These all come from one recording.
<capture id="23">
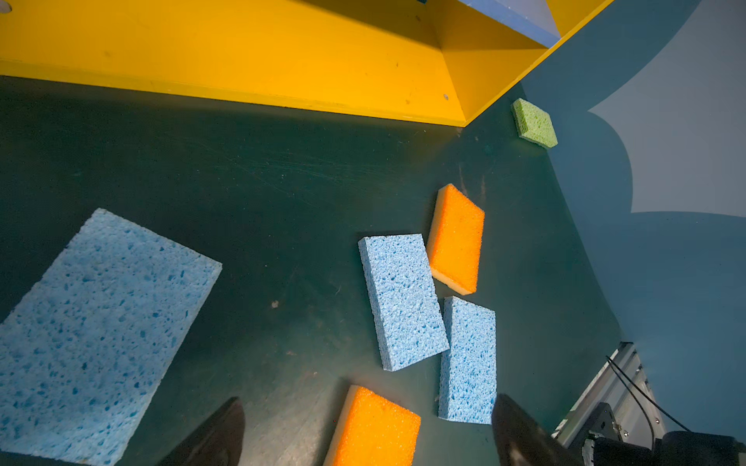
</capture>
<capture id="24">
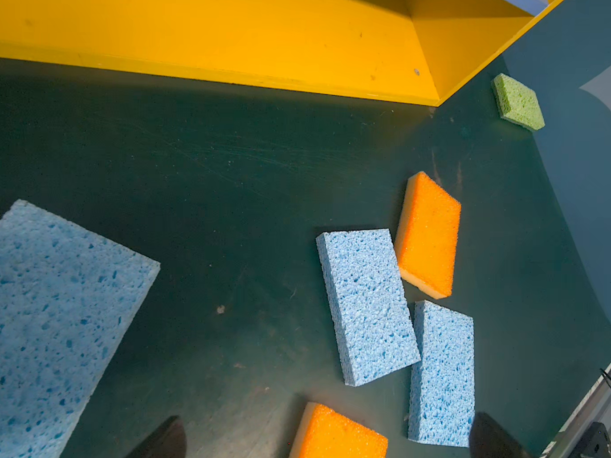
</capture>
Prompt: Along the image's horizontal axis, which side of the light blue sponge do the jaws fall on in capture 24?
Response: Right.

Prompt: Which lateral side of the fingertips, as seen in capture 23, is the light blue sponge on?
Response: Left.

